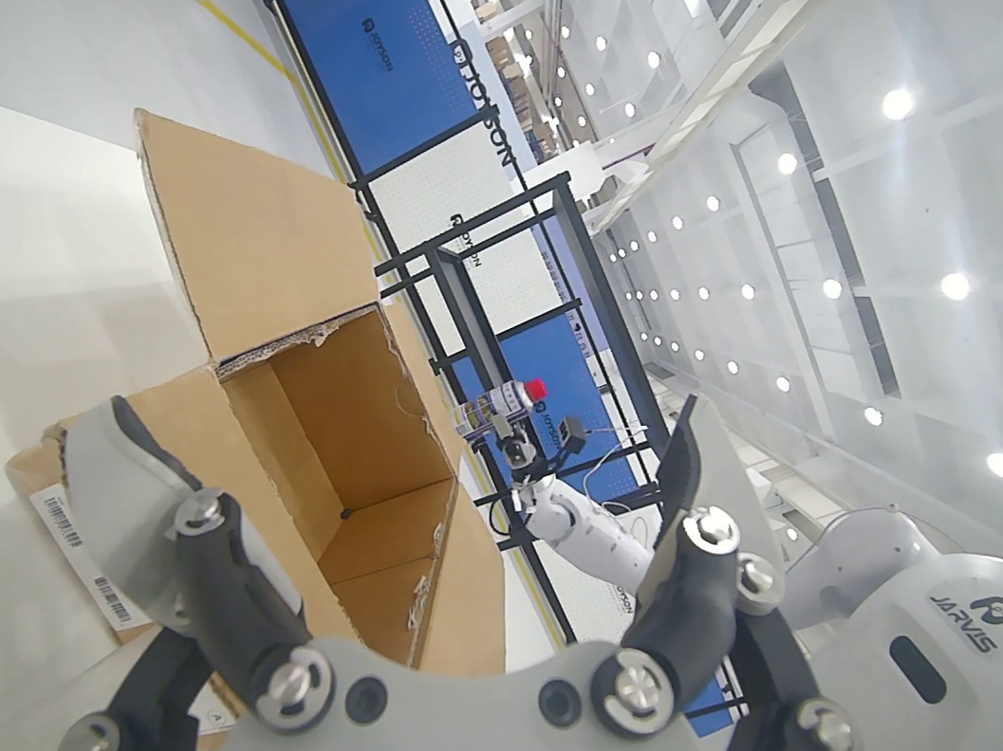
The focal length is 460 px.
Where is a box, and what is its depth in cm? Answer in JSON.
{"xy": [313, 412], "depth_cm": 54.7}
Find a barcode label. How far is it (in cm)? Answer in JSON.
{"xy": [51, 506], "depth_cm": 24.9}
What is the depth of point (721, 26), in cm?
394.8
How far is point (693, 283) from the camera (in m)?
6.25
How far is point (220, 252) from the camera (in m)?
0.23
